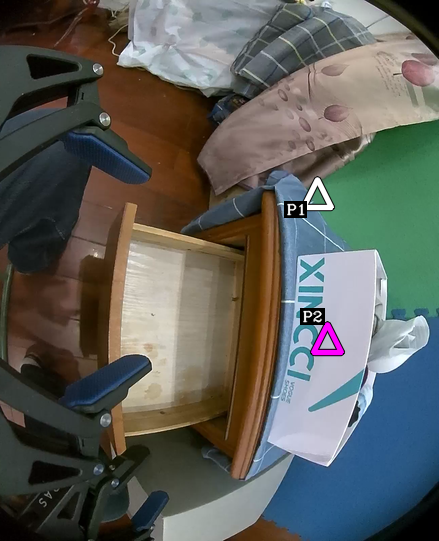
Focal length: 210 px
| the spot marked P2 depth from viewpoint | 21.7 cm |
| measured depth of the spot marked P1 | 63.5 cm |
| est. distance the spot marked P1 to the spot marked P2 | 59.8 cm |
